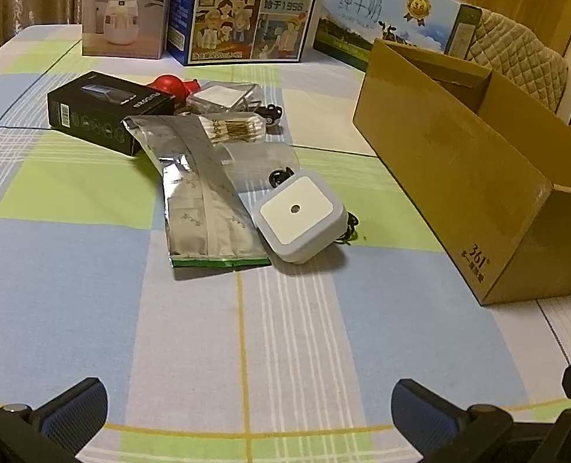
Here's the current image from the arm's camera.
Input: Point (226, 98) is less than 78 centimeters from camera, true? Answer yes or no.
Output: Yes
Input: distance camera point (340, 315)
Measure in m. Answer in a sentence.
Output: The camera is separated from point (340, 315) by 0.328 meters.
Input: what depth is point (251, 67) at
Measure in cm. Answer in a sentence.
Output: From the lens, point (251, 67) is about 68.2 centimeters away.
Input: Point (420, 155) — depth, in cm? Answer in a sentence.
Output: Seen from the camera, point (420, 155) lies at a depth of 45.8 centimeters.
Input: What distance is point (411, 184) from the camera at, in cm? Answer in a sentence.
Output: Point (411, 184) appears at a camera distance of 47.8 centimeters.
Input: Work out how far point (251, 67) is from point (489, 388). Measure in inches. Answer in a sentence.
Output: The 3D distance between point (251, 67) and point (489, 388) comes to 23.1 inches.
